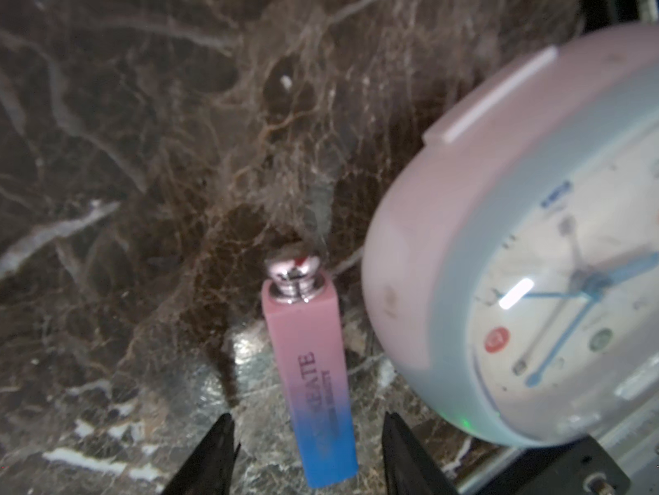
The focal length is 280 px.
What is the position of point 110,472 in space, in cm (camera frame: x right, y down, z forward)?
(-8.3, 7.9, 9.8)

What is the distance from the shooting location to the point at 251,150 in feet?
0.246

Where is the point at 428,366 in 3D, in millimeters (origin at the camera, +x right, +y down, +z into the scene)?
(24, 27, 70)

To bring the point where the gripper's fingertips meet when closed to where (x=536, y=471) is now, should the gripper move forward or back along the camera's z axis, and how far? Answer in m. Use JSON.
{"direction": "forward", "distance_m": 0.053}

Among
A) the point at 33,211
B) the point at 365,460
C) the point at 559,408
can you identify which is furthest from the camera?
the point at 365,460

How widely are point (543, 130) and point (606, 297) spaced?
5.3 cm

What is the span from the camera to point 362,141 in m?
0.082

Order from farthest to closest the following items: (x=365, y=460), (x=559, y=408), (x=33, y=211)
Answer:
(x=365, y=460) > (x=559, y=408) > (x=33, y=211)

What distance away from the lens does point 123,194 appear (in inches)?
2.77

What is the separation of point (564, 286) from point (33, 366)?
0.506 ft

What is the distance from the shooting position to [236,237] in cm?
8.2

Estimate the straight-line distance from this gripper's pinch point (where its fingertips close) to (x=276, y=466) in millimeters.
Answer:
45

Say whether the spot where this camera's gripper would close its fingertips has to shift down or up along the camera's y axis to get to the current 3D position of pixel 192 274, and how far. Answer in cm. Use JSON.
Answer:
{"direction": "up", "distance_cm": 4.3}

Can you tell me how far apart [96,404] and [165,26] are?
0.358 ft

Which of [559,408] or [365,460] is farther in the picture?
[365,460]

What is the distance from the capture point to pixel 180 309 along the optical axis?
0.084 metres

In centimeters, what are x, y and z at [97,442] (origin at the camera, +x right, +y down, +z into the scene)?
(-8.3, 6.5, 9.3)

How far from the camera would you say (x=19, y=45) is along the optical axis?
0.184ft

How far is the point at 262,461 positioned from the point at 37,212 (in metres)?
0.114

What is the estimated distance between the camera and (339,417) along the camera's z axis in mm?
88

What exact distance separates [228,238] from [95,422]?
0.079 metres

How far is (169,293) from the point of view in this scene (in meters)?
0.082

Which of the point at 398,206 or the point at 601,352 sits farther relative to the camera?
the point at 601,352

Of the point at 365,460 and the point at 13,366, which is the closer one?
the point at 13,366

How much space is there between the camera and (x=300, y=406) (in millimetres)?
83

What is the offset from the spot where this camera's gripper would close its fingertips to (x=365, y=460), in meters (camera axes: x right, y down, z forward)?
(0.023, 0.040, 0.033)

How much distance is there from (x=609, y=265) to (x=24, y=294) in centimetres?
15.9
